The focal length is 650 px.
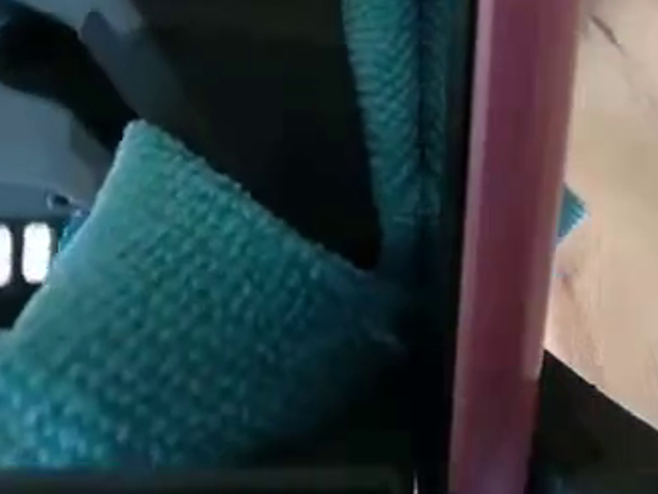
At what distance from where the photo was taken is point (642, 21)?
0.40 meters

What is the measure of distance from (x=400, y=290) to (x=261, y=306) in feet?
0.06

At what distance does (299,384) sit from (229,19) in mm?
50

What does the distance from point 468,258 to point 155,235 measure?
3.7 cm

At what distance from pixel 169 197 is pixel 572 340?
0.34m

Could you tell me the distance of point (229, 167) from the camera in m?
0.09

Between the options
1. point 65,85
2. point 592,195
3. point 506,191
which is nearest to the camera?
point 506,191

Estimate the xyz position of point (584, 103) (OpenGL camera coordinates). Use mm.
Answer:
(184, 103, -450)

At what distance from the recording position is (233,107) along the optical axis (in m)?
0.09

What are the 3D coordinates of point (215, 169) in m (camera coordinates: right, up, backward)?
(-0.014, 0.010, -0.084)

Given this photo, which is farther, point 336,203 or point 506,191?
point 336,203

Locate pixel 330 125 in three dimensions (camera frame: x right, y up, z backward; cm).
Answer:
(0.0, 1.6, -8.7)

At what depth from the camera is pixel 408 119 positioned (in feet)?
0.28

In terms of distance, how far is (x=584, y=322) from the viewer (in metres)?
0.37

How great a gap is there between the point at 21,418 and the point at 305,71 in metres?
0.05

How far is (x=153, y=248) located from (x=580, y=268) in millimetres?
358

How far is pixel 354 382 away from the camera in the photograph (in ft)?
0.24

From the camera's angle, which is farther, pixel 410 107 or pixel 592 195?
pixel 592 195

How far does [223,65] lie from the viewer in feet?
0.29

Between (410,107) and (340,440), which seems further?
(410,107)

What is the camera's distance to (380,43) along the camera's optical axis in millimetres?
87

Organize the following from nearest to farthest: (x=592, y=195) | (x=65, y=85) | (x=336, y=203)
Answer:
(x=336, y=203) → (x=65, y=85) → (x=592, y=195)

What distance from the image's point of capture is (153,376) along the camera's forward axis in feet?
0.23
